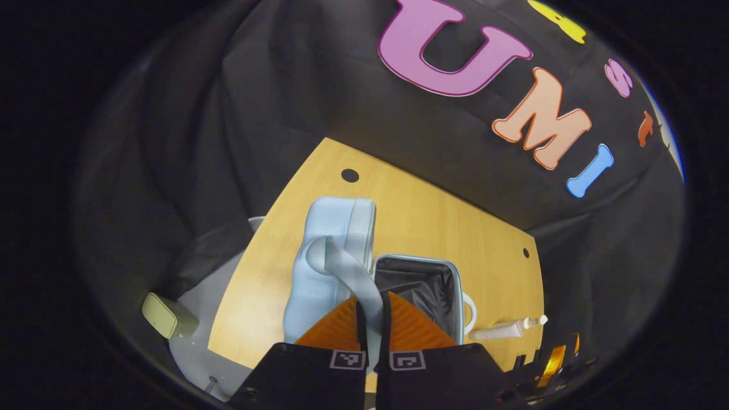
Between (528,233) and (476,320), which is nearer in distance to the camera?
(476,320)

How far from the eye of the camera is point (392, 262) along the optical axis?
1.343 feet

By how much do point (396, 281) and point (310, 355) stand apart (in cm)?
39.0

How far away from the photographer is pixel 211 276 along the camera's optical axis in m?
0.751

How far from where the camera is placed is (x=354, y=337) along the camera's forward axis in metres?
0.083

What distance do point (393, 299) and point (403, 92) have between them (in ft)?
1.632

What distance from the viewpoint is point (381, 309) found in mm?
113

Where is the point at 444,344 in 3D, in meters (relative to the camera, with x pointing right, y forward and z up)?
(0.037, 0.072, -0.076)

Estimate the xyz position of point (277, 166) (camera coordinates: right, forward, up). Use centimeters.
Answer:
(-34.9, 76.1, 17.6)

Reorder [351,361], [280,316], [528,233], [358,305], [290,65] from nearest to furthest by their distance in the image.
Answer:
[351,361], [358,305], [280,316], [290,65], [528,233]

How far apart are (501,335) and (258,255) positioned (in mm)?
567

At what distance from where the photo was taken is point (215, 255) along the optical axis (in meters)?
0.755

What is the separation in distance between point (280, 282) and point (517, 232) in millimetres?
919

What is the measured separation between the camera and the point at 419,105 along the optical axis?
1.468ft

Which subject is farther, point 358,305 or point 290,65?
point 290,65

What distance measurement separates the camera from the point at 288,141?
66.6 centimetres

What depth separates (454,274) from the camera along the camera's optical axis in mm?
412

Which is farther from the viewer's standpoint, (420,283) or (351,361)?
(420,283)

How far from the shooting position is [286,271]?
0.372 meters

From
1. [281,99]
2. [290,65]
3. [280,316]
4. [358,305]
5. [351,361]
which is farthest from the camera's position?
[281,99]

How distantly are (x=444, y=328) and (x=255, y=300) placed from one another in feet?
1.322

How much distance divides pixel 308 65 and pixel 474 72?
0.409 m

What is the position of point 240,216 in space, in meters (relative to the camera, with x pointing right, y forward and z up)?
(-0.584, 0.834, -0.056)
